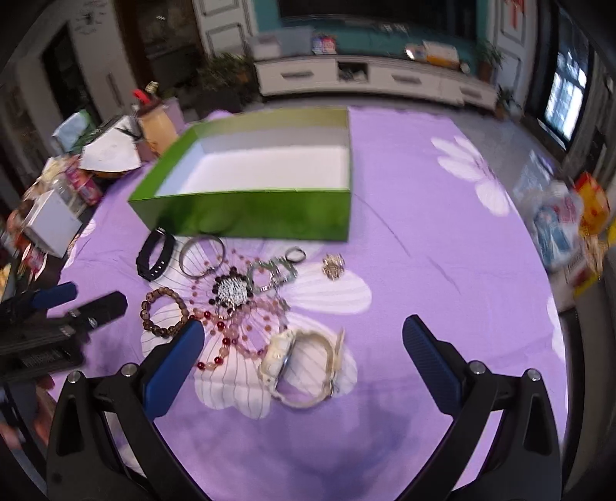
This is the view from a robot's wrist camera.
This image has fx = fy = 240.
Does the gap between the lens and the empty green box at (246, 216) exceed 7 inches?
Yes

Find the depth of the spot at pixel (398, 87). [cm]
140.1 centimeters

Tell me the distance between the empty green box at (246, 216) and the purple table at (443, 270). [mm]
218 millimeters

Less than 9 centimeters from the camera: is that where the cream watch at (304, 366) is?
No

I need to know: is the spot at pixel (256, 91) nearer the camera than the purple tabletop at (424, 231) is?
No

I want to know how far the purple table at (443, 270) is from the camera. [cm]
22.5 centimeters

